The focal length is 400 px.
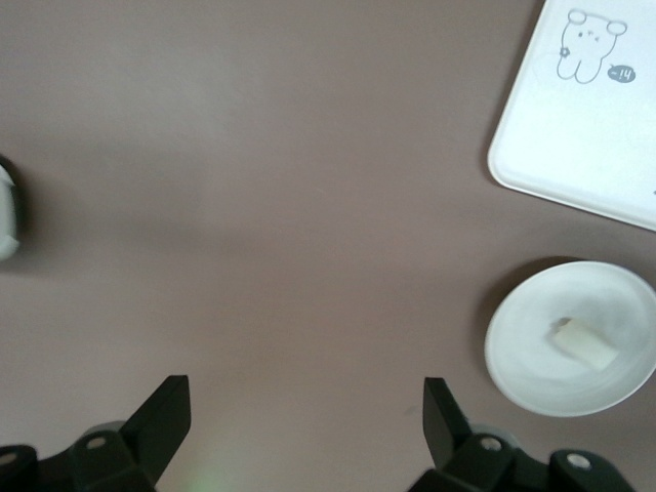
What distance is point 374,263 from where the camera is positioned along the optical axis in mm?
483

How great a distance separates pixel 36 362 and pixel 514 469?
2.177ft

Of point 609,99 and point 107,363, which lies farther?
point 107,363

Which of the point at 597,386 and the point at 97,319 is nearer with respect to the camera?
the point at 597,386

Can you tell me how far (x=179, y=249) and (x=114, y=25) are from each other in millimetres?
261

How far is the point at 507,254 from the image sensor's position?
1.534ft

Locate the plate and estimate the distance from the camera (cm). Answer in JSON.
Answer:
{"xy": [533, 359], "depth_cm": 49.2}

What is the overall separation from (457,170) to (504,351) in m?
0.228

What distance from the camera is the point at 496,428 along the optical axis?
1.738ft

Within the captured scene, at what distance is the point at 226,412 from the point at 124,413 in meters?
0.153

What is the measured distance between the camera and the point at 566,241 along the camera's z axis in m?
0.458

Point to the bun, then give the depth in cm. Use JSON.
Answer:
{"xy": [586, 342], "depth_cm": 45.0}

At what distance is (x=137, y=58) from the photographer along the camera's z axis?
442 millimetres

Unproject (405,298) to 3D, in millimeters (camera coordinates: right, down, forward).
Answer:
(92, 60, 491)

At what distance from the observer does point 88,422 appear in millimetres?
580

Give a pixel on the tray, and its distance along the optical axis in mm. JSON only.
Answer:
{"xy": [584, 142], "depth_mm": 427}

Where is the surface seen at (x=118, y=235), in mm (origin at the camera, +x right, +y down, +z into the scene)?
(-269, -19, 499)

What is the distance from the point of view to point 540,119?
0.423 meters

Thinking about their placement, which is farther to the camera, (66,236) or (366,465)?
(366,465)

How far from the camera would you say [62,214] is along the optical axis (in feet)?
1.634
